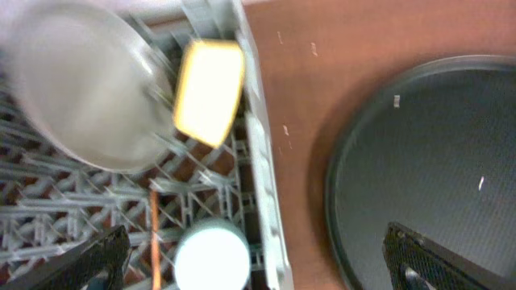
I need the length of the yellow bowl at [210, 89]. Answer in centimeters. 10.8
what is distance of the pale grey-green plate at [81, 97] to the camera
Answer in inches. 10.9
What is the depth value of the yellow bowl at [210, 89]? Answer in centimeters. 26.0
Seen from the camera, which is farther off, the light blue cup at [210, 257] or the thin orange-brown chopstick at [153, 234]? thin orange-brown chopstick
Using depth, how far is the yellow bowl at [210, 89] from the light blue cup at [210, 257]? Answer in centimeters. 15.5
